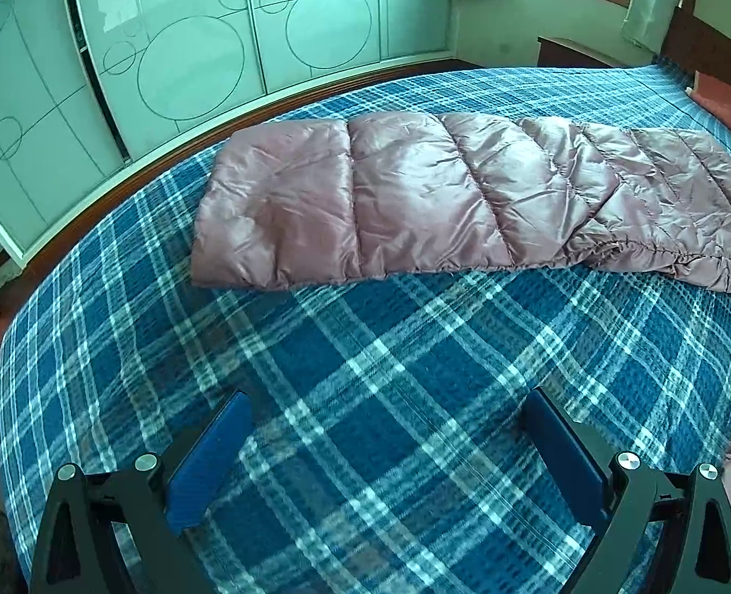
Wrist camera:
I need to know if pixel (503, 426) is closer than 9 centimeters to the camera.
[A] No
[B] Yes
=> [A]
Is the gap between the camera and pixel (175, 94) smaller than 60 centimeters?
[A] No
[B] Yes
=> [A]
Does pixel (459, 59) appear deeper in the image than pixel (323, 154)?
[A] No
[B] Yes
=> [B]
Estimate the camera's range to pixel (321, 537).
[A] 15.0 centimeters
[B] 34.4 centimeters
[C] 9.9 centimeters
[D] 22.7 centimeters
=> [C]
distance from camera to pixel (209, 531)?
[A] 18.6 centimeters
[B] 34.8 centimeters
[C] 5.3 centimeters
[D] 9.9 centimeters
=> [D]
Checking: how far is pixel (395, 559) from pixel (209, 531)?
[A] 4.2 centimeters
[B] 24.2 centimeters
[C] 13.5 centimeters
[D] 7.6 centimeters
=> [D]
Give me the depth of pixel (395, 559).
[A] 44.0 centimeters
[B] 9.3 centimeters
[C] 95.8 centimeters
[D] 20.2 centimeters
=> [B]
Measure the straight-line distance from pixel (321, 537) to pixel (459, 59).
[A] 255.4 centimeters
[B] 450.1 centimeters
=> [A]
